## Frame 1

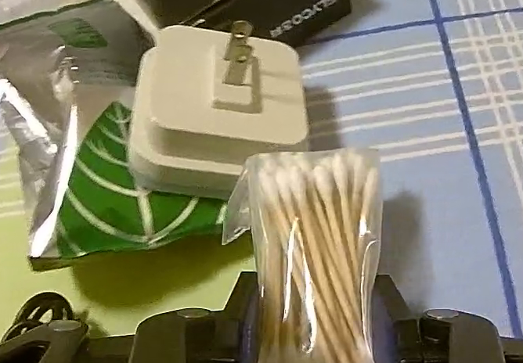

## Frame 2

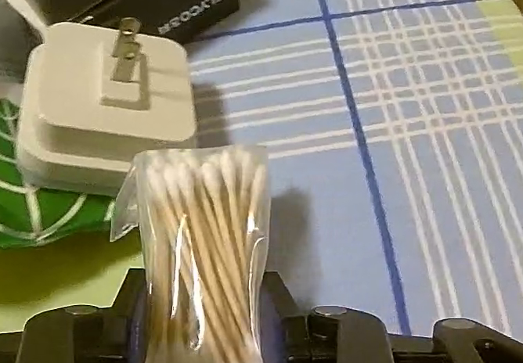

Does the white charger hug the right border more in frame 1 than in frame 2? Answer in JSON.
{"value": "yes"}

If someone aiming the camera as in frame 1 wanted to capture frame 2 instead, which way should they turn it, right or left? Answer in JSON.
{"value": "right"}

